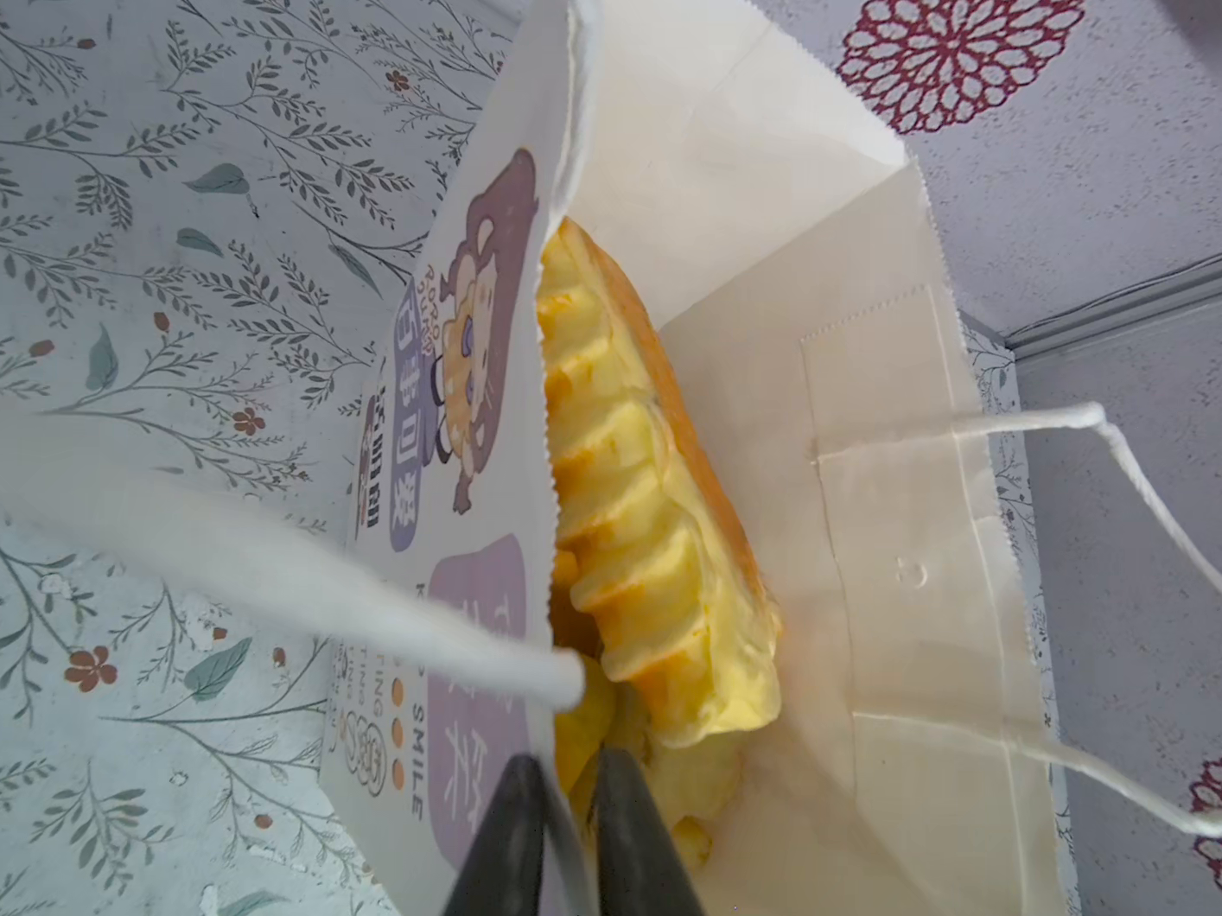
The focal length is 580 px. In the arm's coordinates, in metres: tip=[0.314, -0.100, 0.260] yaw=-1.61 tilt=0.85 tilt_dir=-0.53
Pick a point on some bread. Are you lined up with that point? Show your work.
Bread: at (631, 495)
Where the gripper would land, going straight down: (473, 737)
Gap right in the image ≈ 0.025 m
Gap up in the image ≈ 0.050 m
Image right, in the arm's axes = (cos(yaw), sin(yaw)) = (cos(-1.61), sin(-1.61)) = (-0.039, -0.999)
Image up, in the arm's axes = (-sin(yaw), cos(yaw)) = (0.999, -0.039)
Move = gap right * image right + gap up * image up = 0.025 * (-0.039, -0.999) + 0.050 * (0.999, -0.039) = (0.049, -0.027) m
Goal = tip + move = (0.314, -0.100) + (0.049, -0.027) = (0.363, -0.127) m
Length of the move = sqrt(0.049^2 + (-0.027)^2) = 0.056 m
Lined up (within 0.02 m)? 0.056 >= 0.02, so no
